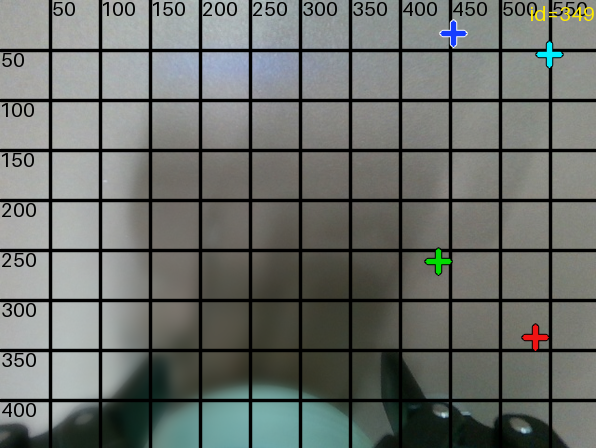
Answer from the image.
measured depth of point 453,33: 127 mm
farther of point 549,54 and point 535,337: point 535,337
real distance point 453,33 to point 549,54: 37 mm
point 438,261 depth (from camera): 161 mm
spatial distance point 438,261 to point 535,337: 70 mm
